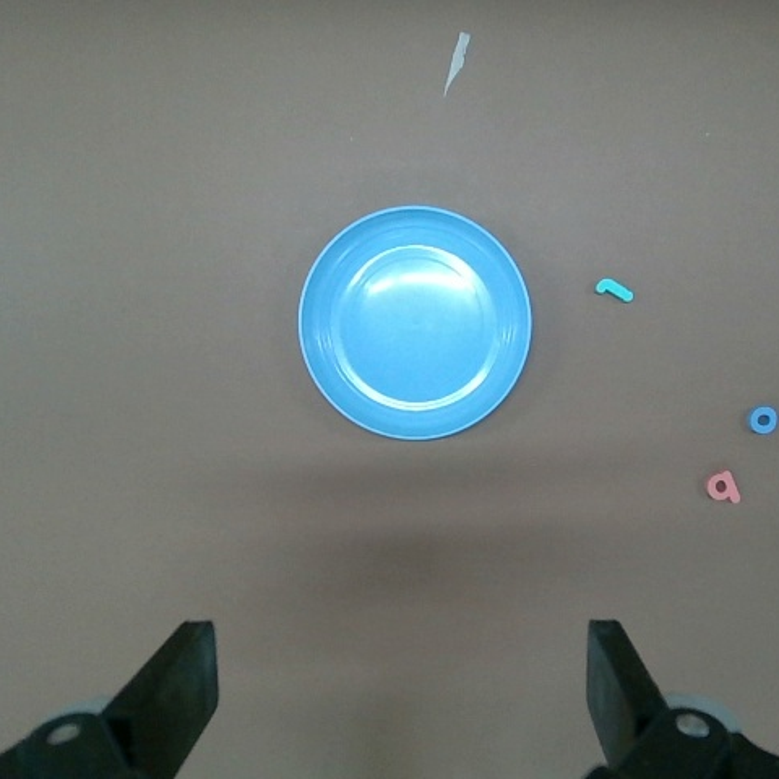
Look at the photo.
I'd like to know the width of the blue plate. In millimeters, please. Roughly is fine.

198 mm

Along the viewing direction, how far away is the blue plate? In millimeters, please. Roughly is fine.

550 mm

